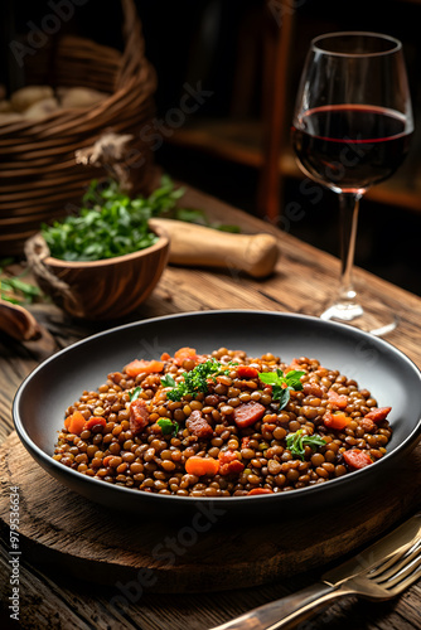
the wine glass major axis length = 8.1 inches
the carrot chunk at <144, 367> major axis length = 1.0 inches
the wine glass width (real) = 3.2 inches
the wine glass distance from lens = 31.4 inches
